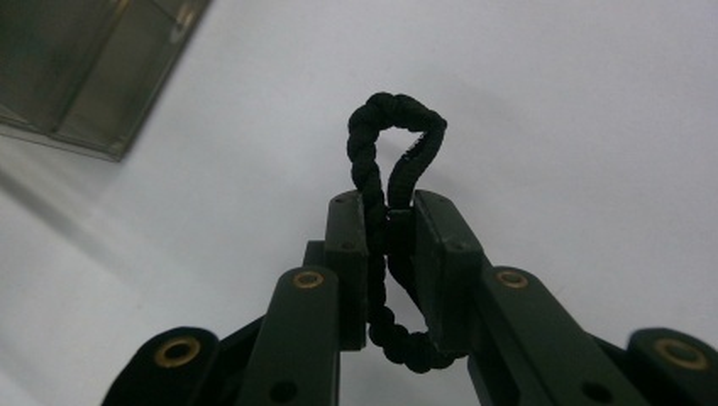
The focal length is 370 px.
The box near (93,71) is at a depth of 13.5 cm.
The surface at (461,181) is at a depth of 14.3 cm.
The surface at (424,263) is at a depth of 8.5 cm.
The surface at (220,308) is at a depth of 15.6 cm.
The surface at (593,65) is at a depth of 13.8 cm.
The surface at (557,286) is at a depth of 13.4 cm.
